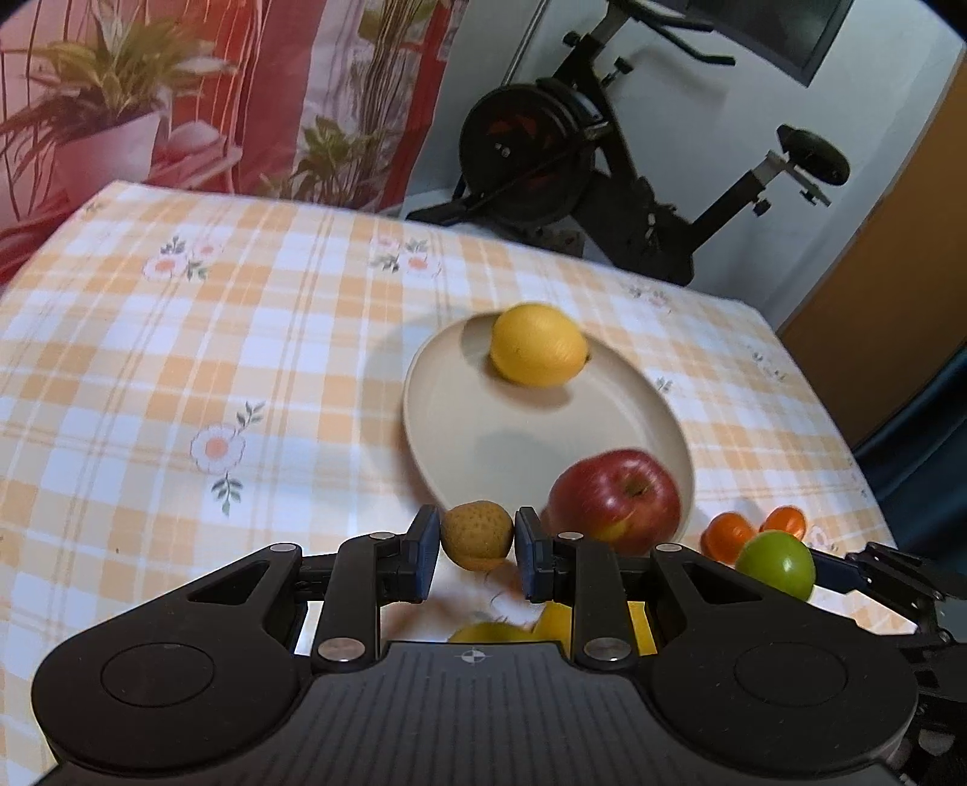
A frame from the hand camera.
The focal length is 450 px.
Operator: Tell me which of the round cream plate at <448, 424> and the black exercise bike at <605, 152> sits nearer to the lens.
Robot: The round cream plate
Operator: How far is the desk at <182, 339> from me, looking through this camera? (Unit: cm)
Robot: 24.7cm
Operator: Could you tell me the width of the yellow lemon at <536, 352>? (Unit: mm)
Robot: 66mm
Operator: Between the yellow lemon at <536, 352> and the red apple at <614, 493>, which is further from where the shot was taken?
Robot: The yellow lemon
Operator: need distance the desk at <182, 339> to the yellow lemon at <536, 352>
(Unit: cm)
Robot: 22.9cm
